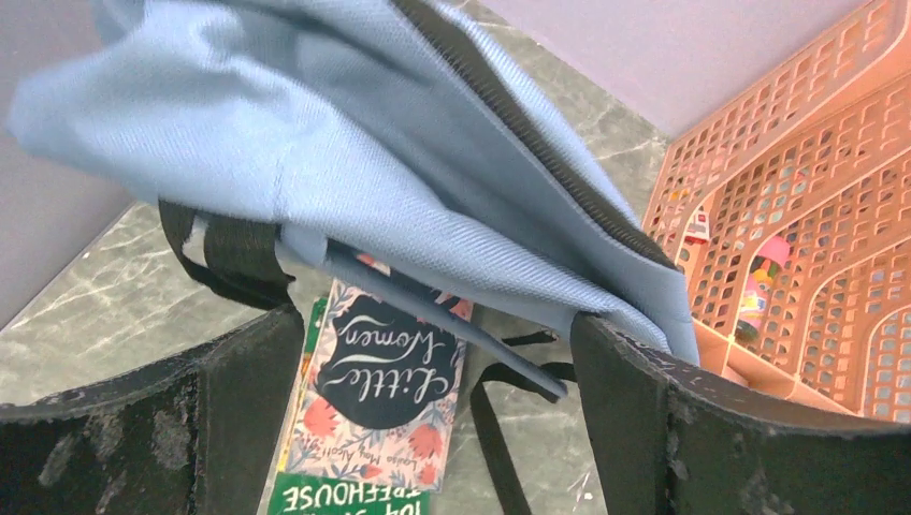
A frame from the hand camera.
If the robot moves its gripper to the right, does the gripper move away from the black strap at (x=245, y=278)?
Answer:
Yes
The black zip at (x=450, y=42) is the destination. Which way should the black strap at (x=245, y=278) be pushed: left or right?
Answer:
right
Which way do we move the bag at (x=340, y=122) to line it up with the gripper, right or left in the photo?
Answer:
right
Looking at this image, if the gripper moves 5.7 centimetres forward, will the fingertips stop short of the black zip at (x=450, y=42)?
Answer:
No
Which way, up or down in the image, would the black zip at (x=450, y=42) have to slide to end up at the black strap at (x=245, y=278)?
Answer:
down
